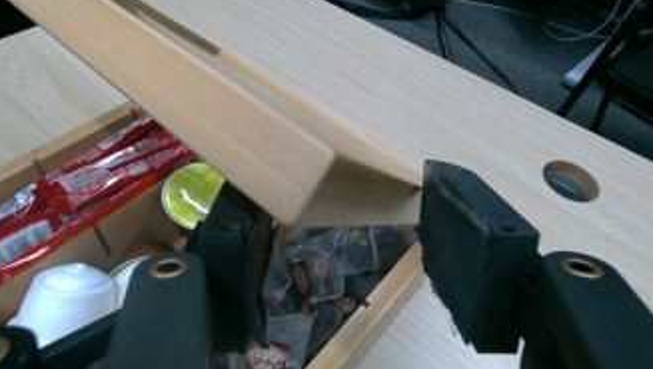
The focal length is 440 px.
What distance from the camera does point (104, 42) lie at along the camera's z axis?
0.076m

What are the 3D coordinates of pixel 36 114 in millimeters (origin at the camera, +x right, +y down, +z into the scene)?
(-269, -65, 387)

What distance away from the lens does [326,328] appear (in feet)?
0.764

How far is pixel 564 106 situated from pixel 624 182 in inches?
30.76

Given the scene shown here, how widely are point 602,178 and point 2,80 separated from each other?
0.585 metres

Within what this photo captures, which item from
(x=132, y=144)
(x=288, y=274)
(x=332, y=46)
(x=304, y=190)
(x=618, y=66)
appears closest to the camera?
(x=304, y=190)

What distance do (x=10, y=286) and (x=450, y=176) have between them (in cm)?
23.0

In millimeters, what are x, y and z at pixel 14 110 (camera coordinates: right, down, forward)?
(-291, -69, 388)

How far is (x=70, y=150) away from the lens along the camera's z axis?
0.274m

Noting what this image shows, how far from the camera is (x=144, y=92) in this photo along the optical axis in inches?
2.82

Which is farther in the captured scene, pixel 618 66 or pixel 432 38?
pixel 432 38

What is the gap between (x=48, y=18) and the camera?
0.274ft

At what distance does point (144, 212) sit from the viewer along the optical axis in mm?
262

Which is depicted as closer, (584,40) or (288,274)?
(288,274)

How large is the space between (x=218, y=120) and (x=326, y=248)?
190mm

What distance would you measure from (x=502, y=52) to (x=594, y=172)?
143.2 cm

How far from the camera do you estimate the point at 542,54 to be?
170.5cm

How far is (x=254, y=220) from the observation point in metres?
0.073

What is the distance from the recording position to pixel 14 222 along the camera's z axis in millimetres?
234

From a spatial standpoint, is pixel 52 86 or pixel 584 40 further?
pixel 584 40

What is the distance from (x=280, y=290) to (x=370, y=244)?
60 mm

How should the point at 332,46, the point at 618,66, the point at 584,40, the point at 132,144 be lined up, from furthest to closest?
the point at 584,40, the point at 618,66, the point at 332,46, the point at 132,144

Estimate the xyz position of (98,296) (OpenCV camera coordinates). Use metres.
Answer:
(-0.116, 0.057, 0.218)
